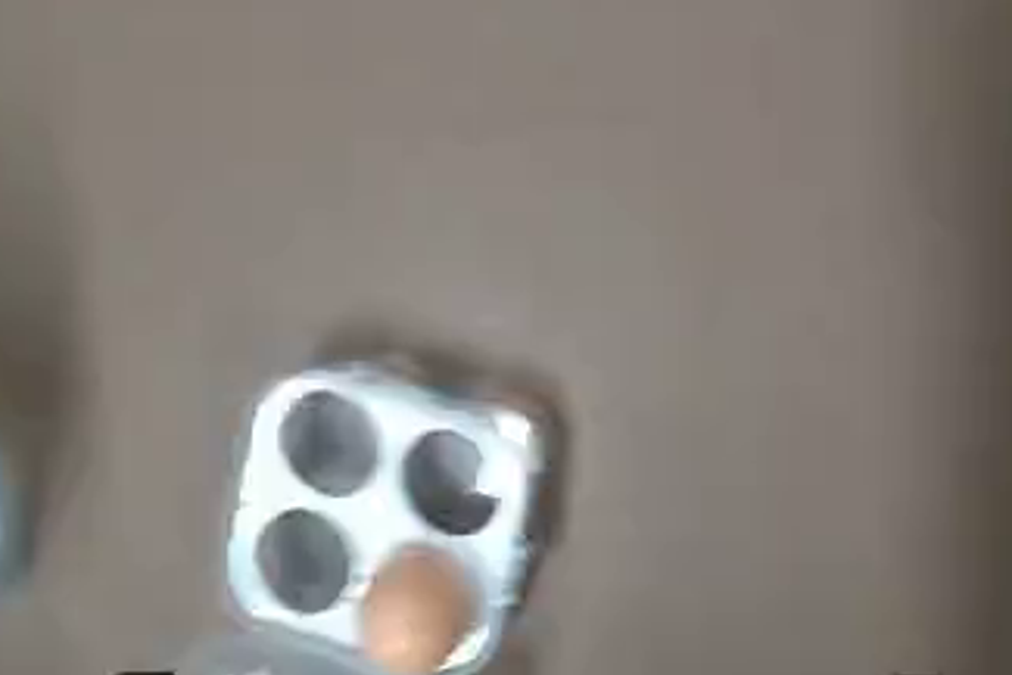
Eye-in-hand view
[request] I'm about to grab the brown egg near (x=418, y=611). How wide is it? Answer in a sentence.
[reply] A gripper closing on the brown egg near (x=418, y=611) needs an opening of about 3.6 cm.
[request] how far is the brown egg near (x=418, y=611) from the egg carton near (x=368, y=458) in real life
Answer in a sentence.
[reply] The actual distance between the egg carton near (x=368, y=458) and the brown egg near (x=418, y=611) is close to 6.1 cm.
